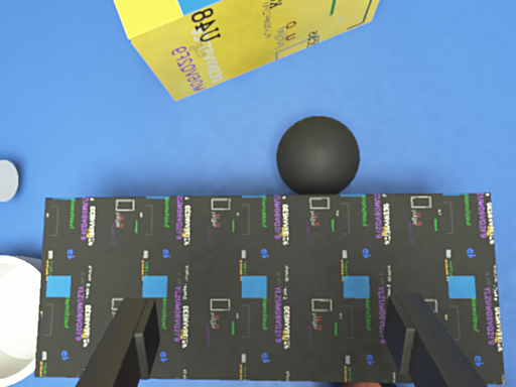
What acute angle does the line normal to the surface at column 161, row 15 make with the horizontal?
~90°
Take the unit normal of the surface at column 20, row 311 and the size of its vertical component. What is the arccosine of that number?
~0°
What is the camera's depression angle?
~82°
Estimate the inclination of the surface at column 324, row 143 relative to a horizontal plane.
~7°
